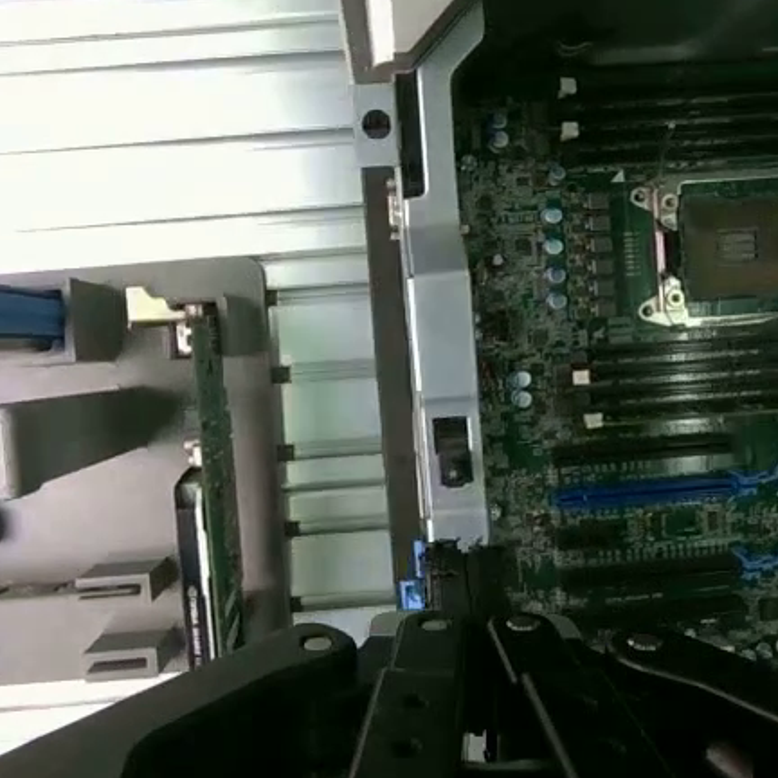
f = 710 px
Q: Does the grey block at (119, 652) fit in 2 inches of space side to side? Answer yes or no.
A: Yes
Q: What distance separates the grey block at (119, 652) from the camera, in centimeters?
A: 33.6
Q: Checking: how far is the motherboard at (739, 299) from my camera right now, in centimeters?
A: 34.7
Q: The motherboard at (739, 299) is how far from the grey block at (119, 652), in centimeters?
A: 34.5
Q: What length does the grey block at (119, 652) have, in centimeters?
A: 4.2
